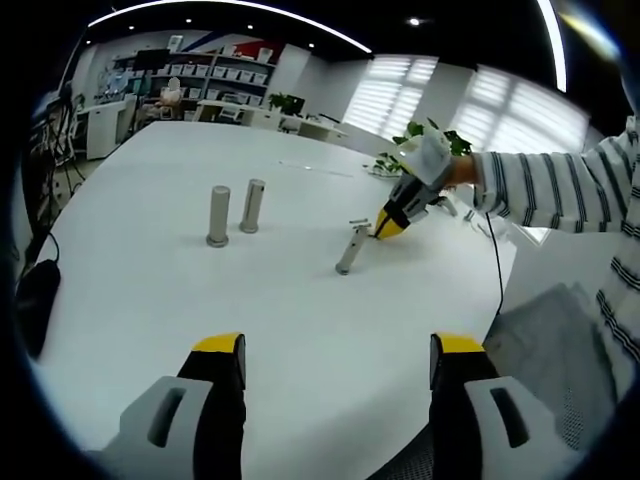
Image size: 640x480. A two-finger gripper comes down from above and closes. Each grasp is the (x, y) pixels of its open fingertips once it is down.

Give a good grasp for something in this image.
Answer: [[208, 203], [231, 228]]

